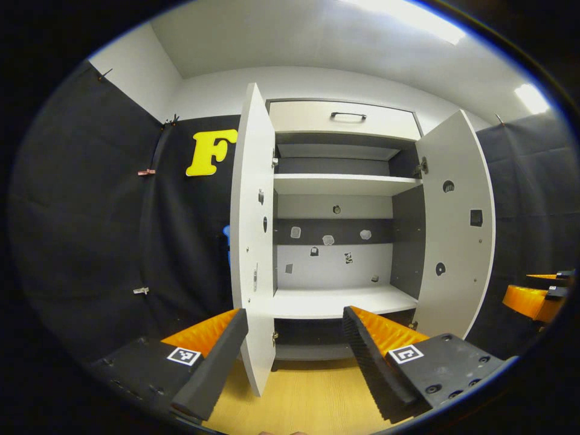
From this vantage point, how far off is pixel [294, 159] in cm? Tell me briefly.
76.5 centimetres, roughly.

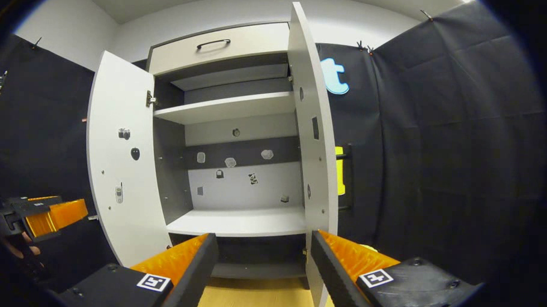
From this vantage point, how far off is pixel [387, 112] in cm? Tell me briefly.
96.9 centimetres, roughly.

